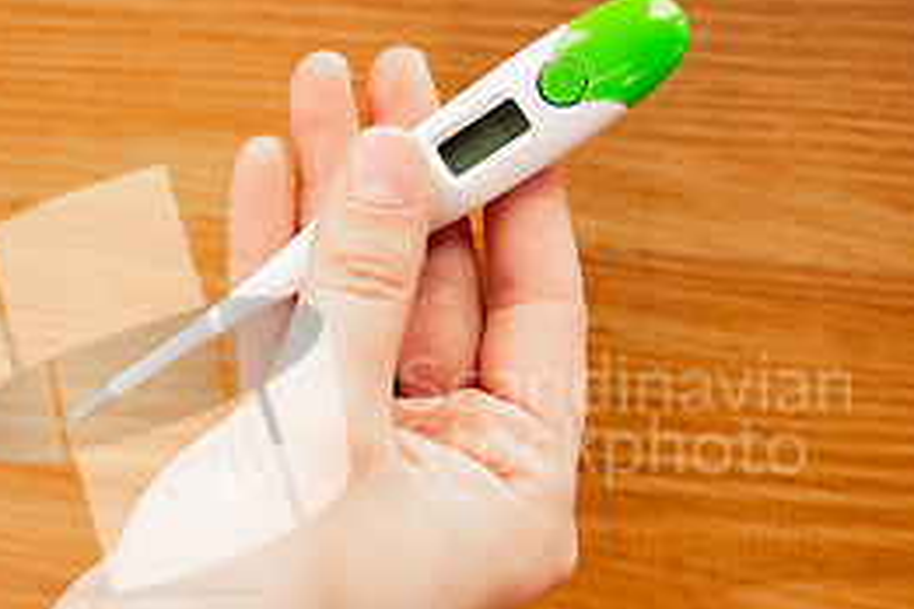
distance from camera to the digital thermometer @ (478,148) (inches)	9
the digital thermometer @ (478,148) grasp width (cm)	2
